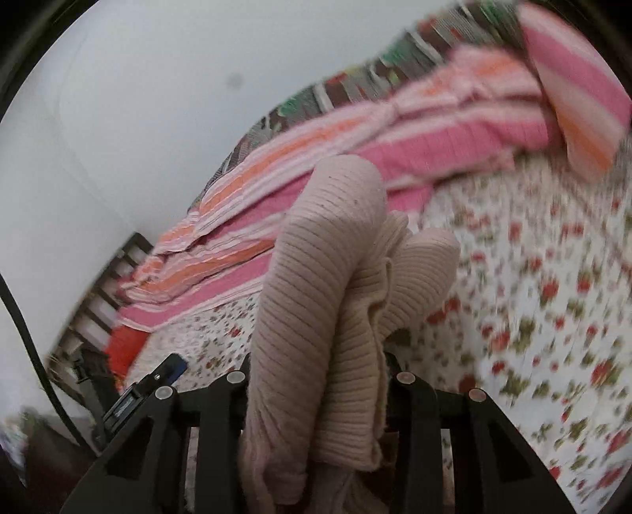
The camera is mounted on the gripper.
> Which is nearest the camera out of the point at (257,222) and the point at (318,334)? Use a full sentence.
Of the point at (257,222) and the point at (318,334), the one in front from the camera's view is the point at (318,334).
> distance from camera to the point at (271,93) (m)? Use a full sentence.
From the look of it, the point at (271,93) is 0.533 meters from the camera.
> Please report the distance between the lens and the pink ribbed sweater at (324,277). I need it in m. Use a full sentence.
In this image, the depth of the pink ribbed sweater at (324,277) is roughly 0.071 meters.
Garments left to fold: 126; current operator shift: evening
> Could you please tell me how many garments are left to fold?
There are 126 garments left to fold.
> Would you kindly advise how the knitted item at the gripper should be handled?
Please hold it gently and move it slowly so that the knit doesn't snag or stretch.
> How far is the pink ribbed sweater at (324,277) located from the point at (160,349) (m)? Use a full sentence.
The straight-line distance between the pink ribbed sweater at (324,277) and the point at (160,349) is 0.781 meters.
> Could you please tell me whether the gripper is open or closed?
Partly open, with fabric between its jaws.
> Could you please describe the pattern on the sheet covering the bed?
The sheet has a pattern of red flowers and green leaves on a pale background.
